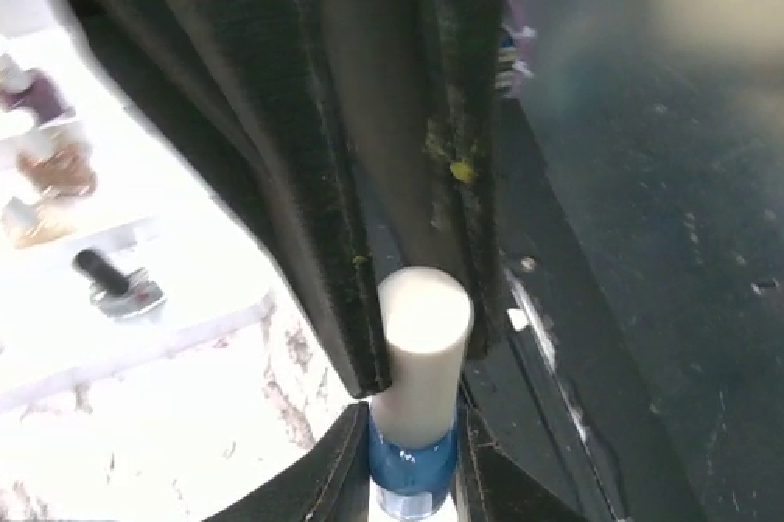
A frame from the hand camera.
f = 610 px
If a tool must reach the white cap at (428, 314) from the side not facing the small nail-polish bottle at (58, 170), is that left or right, from the camera's view? Return JSON. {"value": "right"}
Would the lens need a shorter focus distance for the white cap at (428, 314) than for the small nail-polish bottle at (58, 170)? Return JSON. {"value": "yes"}
Which of the white cap at (428, 314) or the small nail-polish bottle at (58, 170) sits with a smaller gap to the image's upper border? Return JSON. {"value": "the small nail-polish bottle"}
Moving straight at a fixed speed, which of the white cap at (428, 314) or the small nail-polish bottle at (58, 170) would take the camera more seconds to touch? Return JSON. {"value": "the small nail-polish bottle"}
